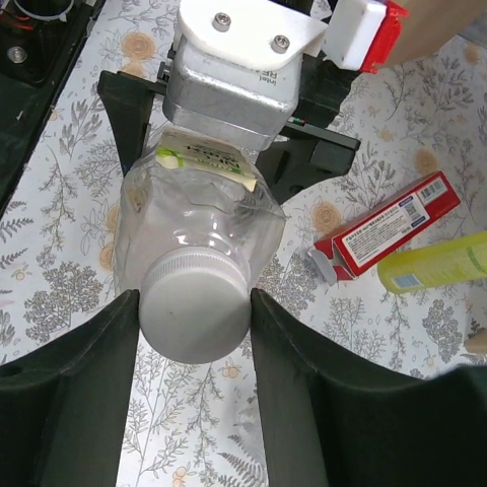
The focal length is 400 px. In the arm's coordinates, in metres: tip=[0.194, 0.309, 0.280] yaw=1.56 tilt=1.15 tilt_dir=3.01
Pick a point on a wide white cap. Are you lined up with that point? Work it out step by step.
Wide white cap: pixel (194, 301)
Spot straight below the gripper: (194, 299)
Error right in the image ≈ -0.003 m
Error up in the image ≈ -0.003 m
Image right, in the arm's axes = (cos(yaw), sin(yaw)) = (cos(1.56), sin(1.56)) = (0.011, 1.000)
Image up, in the arm's axes = (-sin(yaw), cos(yaw)) = (-1.000, 0.011)
Move = error right × image right + error up × image up = -0.003 × (0.011, 1.000) + (-0.003) × (-1.000, 0.011) = (0.003, -0.003) m
Target = tip + move = (0.194, 0.309) + (0.003, -0.003) = (0.197, 0.306) m
Distance to move = √(0.003² + (-0.003)²) = 0.004 m
Lined up (within 0.02 m)? 0.004 < 0.02, so yes
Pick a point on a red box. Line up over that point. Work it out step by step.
Red box: pixel (361, 242)
Spot straight below the gripper: (194, 299)
Error right in the image ≈ 0.243 m
Error up in the image ≈ 0.100 m
Image right, in the arm's axes = (cos(yaw), sin(yaw)) = (cos(1.56), sin(1.56)) = (0.011, 1.000)
Image up, in the arm's axes = (-sin(yaw), cos(yaw)) = (-1.000, 0.011)
Move = error right × image right + error up × image up = 0.243 × (0.011, 1.000) + 0.100 × (-1.000, 0.011) = (-0.097, 0.244) m
Target = tip + move = (0.194, 0.309) + (-0.097, 0.244) = (0.097, 0.553) m
Distance to move = √((-0.097)² + 0.244²) = 0.263 m
Already lined up (within 0.02 m)? 0.263 ≥ 0.02, so no
